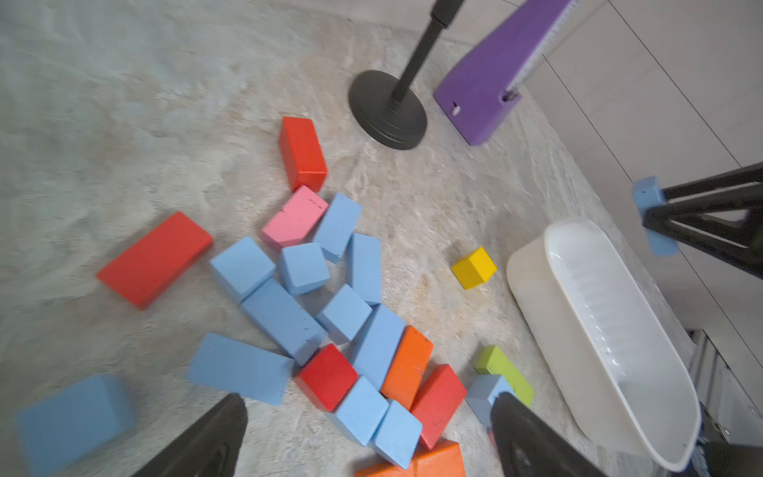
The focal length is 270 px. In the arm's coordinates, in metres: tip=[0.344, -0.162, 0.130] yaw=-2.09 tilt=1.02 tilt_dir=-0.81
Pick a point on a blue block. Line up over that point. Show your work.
Blue block: pixel (78, 419)
Spot straight below the gripper: (309, 400)
Error right in the image ~ -0.107 m
Error up in the image ~ -0.007 m
Image right, in the arm's axes = (cos(yaw), sin(yaw)) = (cos(-2.09), sin(-2.09)) = (-0.496, -0.868)
Image up, in the arm's axes = (-sin(yaw), cos(yaw)) = (0.868, -0.496)
Move = error right * image right + error up * image up = -0.107 * (-0.496, -0.868) + (-0.007) * (0.868, -0.496) = (0.047, 0.096) m
Goal = tip + move = (0.344, -0.162) + (0.047, 0.096) = (0.391, -0.066) m
Length of the move = sqrt(0.047**2 + 0.096**2) = 0.107 m
Lined up already (within 0.02 m)? 0.107 >= 0.02, so no
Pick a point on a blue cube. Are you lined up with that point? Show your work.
Blue cube: pixel (242, 267)
Spot straight below the gripper: (309, 400)
Error right in the image ~ -0.053 m
Error up in the image ~ 0.073 m
Image right, in the arm's axes = (cos(yaw), sin(yaw)) = (cos(-2.09), sin(-2.09)) = (-0.496, -0.868)
Image up, in the arm's axes = (-sin(yaw), cos(yaw)) = (0.868, -0.496)
Move = error right * image right + error up * image up = -0.053 * (-0.496, -0.868) + 0.073 * (0.868, -0.496) = (0.090, 0.010) m
Goal = tip + move = (0.344, -0.162) + (0.090, 0.010) = (0.434, -0.152) m
Length of the move = sqrt(0.090**2 + 0.010**2) = 0.091 m
Lined up (within 0.02 m)? 0.091 >= 0.02, so no
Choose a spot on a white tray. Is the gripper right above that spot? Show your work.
White tray: pixel (589, 348)
Spot straight below the gripper: (309, 400)
Error right in the image ~ 0.259 m
Error up in the image ~ 0.039 m
Image right, in the arm's axes = (cos(yaw), sin(yaw)) = (cos(-2.09), sin(-2.09)) = (-0.496, -0.868)
Image up, in the arm's axes = (-sin(yaw), cos(yaw)) = (0.868, -0.496)
Move = error right * image right + error up * image up = 0.259 * (-0.496, -0.868) + 0.039 * (0.868, -0.496) = (-0.095, -0.244) m
Goal = tip + move = (0.344, -0.162) + (-0.095, -0.244) = (0.249, -0.406) m
Length of the move = sqrt((-0.095)**2 + (-0.244)**2) = 0.262 m
Lined up (within 0.02 m)? 0.262 >= 0.02, so no
